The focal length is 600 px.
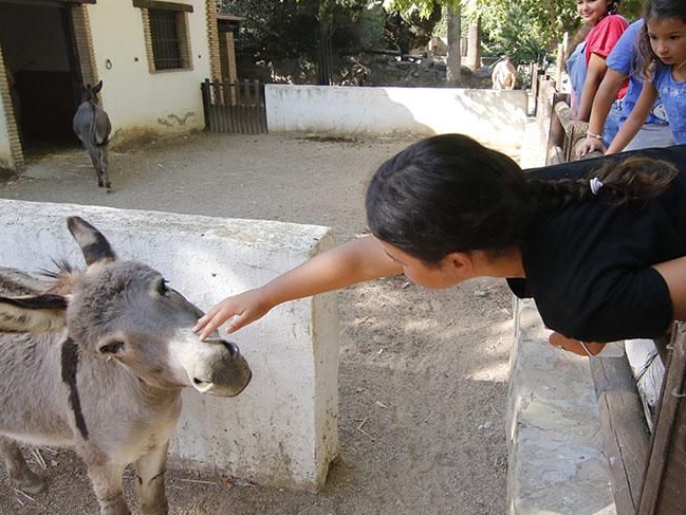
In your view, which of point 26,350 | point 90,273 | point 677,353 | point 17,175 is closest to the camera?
point 677,353

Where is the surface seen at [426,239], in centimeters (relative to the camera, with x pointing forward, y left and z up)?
(130, -18, 4)

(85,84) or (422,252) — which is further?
(85,84)

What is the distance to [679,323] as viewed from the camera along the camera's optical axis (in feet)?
3.74

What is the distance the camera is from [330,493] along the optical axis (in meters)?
2.97

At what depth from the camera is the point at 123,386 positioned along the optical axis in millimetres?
2325

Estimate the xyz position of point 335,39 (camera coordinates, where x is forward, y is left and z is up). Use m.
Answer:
(19.82, 0.19, 7.18)

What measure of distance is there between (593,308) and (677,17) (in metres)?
2.08

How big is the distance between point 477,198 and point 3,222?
2442 mm

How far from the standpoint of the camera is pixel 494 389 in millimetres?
3725

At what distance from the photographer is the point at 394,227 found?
1.32m

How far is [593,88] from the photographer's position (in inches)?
147

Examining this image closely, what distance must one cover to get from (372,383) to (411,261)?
257 centimetres

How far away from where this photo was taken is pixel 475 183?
4.13 feet

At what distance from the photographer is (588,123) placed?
3.80m

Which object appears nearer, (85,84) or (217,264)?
(217,264)

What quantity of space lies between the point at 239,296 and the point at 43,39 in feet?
45.4

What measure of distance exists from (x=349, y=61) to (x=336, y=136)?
9.10m

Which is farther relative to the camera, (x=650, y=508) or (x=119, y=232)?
(x=119, y=232)

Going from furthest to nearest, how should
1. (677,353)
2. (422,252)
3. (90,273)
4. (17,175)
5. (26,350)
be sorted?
(17,175)
(26,350)
(90,273)
(422,252)
(677,353)

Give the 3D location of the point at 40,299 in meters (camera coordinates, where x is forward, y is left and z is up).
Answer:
(2.15, 1.01, -0.14)

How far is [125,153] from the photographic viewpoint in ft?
38.8

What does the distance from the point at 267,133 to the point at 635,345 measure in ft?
39.5
